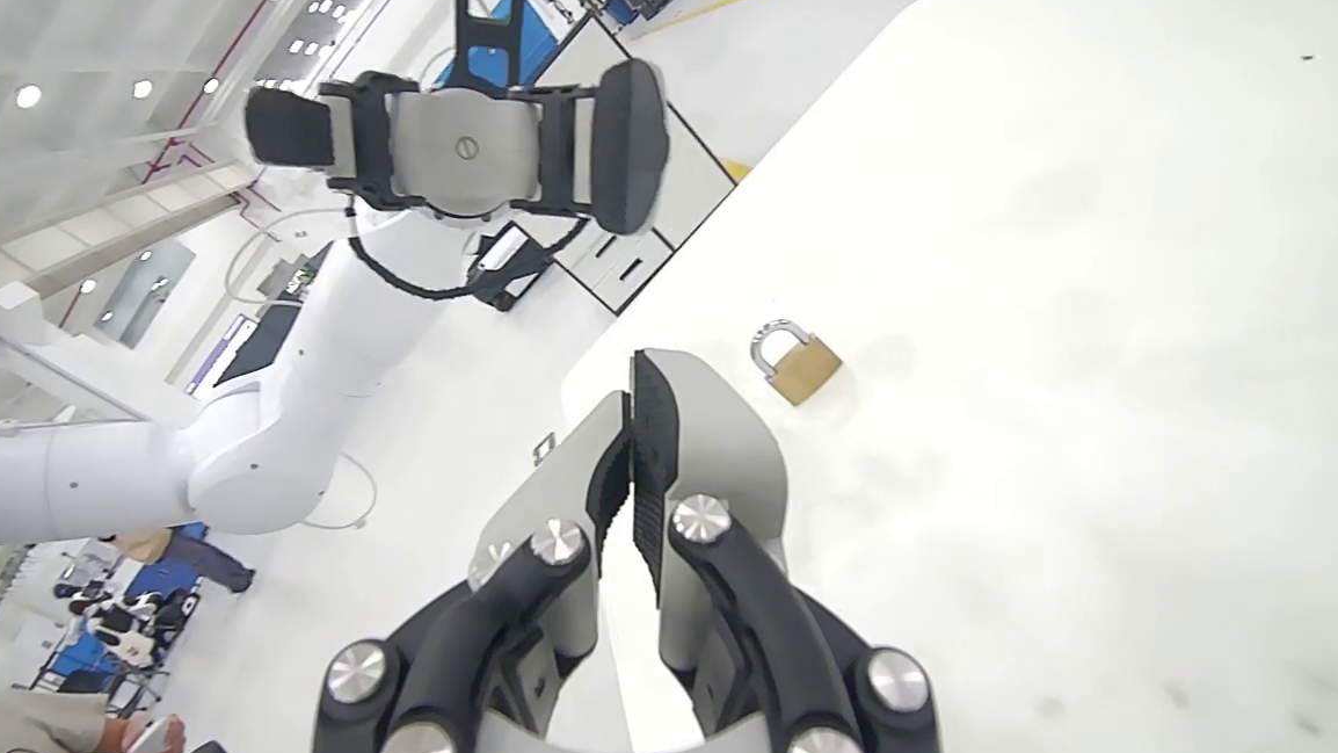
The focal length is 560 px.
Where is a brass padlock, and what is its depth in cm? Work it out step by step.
Pixel: (807, 367)
Edges: (769, 380), (813, 335)
Size in pixels = sqrt((813 - 769)^2 + (380 - 335)^2) = 63 px
Actual size: about 4.0 cm
Distance = focal length * actual size / size in pixels = 560 * 4.0 / 63 = 35.6 cm
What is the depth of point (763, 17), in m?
3.483
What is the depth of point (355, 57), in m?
5.437
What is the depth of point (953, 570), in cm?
25.3
